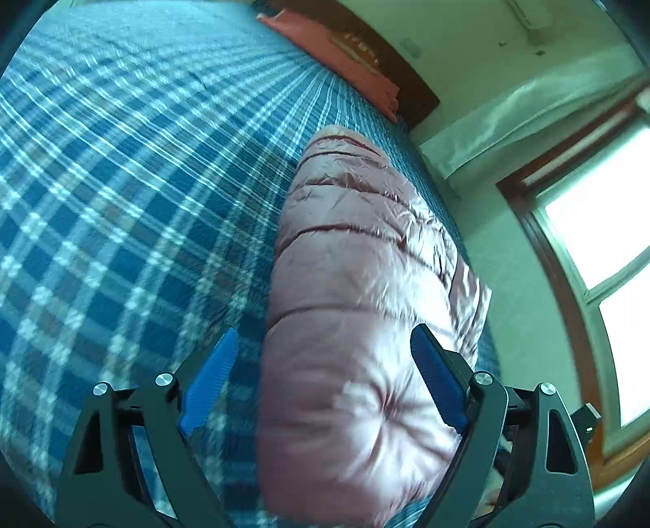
Operator: What's the distance to pixel x=235, y=377 from the camera position?
Robot: 14.0 cm
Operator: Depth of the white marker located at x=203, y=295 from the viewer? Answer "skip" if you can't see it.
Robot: skip
Operator: Measure the straight-line distance from pixel x=430, y=160 to the plaid bedspread located at x=122, y=203. Answer "skip" if you can't see it.
Robot: 99.1 cm
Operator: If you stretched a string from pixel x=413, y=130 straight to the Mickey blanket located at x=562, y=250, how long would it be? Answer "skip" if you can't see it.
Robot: skip
